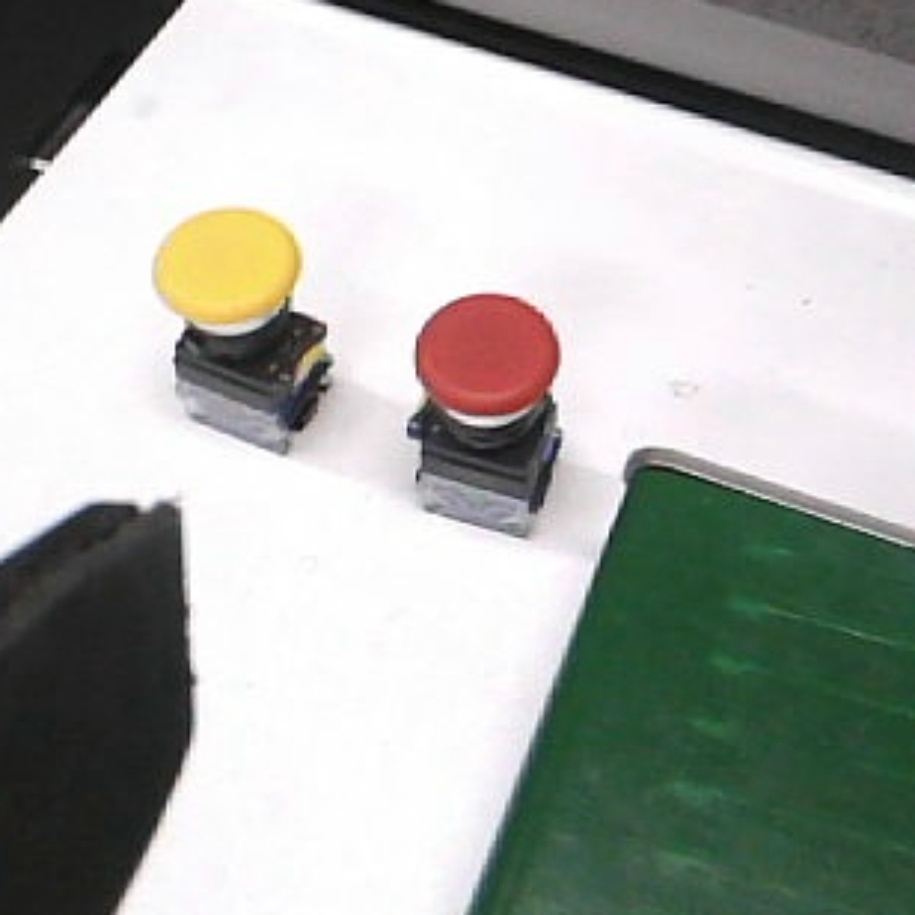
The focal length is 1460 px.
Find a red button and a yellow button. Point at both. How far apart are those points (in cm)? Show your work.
Red button: pixel (485, 346), depth ≈ 38.7 cm
Yellow button: pixel (230, 265), depth ≈ 39.5 cm
Gap in the image plane ≈ 7.3 cm
Depth gap = 39.5 − 38.7 = 0.8 cm
Total distance = √(gap in the image plane² + depth gap²) = √(7.3² + 0.8²) = 7.3 cm
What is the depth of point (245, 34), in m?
0.552
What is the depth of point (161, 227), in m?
0.493
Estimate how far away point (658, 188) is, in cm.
52.5
